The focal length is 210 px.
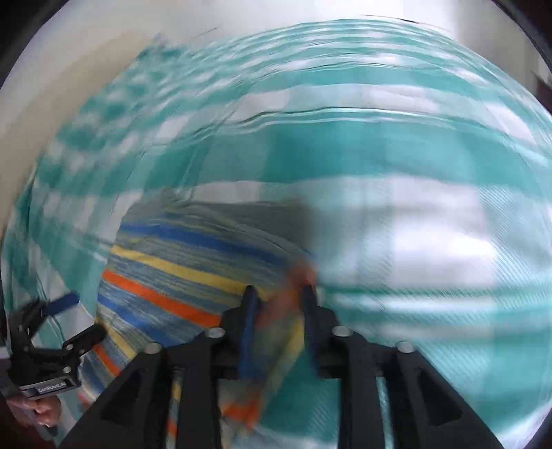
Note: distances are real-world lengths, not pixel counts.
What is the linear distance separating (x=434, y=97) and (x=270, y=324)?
301 millimetres

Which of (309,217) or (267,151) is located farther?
(267,151)

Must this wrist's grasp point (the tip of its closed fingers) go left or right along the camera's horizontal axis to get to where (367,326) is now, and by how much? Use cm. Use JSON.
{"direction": "right", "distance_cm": 4.6}

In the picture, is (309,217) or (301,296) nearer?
(301,296)

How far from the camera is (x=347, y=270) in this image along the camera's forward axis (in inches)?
4.57

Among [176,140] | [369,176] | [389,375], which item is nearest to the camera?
[389,375]

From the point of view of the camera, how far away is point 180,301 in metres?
0.129

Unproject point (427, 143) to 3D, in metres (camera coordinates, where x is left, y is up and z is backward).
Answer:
(-0.128, 0.079, -0.136)

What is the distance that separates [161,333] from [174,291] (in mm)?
33

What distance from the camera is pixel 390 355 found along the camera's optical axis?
2.58 inches

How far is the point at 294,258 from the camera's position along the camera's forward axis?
0.417ft

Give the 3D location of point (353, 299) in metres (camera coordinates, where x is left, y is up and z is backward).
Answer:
(-0.041, -0.035, -0.108)

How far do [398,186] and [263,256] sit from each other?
104 mm

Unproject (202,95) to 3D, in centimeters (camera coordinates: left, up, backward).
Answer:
(15.5, 28.9, -34.4)

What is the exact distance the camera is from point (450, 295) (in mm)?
87

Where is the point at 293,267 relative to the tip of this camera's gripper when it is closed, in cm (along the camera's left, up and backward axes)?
(-0.8, 1.8, 0.5)

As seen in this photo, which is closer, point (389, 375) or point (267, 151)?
point (389, 375)

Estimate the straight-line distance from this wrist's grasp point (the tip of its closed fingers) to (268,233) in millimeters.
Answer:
40

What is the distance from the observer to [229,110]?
0.255 meters

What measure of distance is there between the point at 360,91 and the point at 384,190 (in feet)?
0.531

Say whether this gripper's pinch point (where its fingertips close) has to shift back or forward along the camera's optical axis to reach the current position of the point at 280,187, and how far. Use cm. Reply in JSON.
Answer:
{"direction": "forward", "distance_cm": 2.9}

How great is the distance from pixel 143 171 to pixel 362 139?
11.20 inches

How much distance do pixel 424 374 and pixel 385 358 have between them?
0.019m

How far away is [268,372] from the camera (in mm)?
100

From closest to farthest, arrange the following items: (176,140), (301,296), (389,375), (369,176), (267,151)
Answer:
(389,375) → (301,296) → (369,176) → (267,151) → (176,140)

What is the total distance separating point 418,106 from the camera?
16.2 cm

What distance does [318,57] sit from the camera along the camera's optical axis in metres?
0.303
